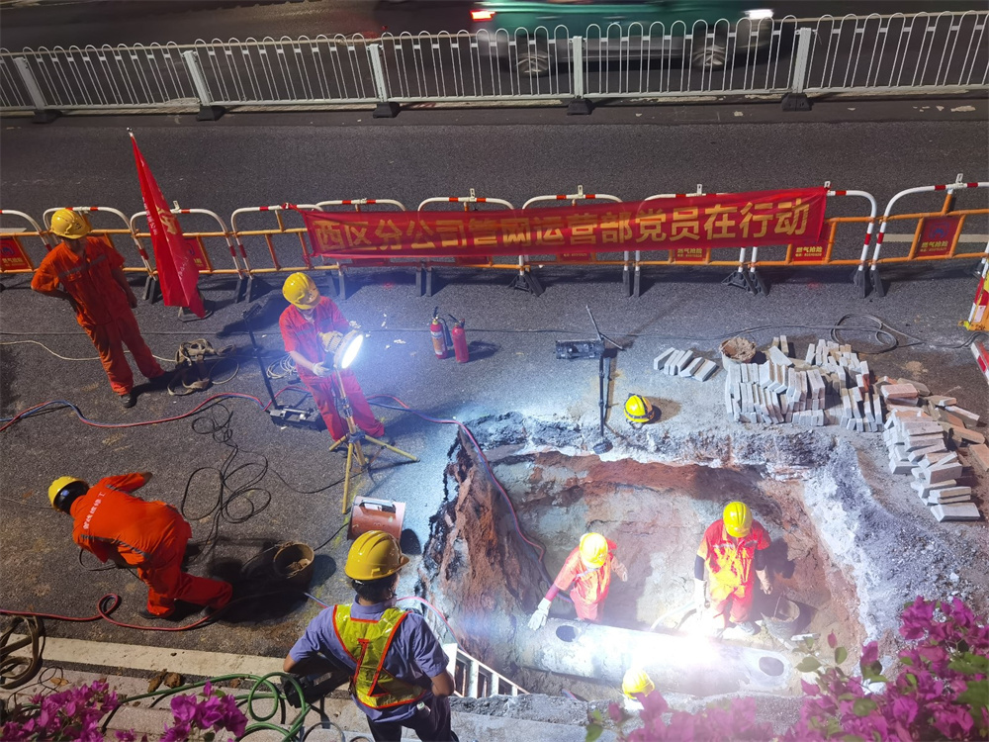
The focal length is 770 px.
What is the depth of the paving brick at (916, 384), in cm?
597.2
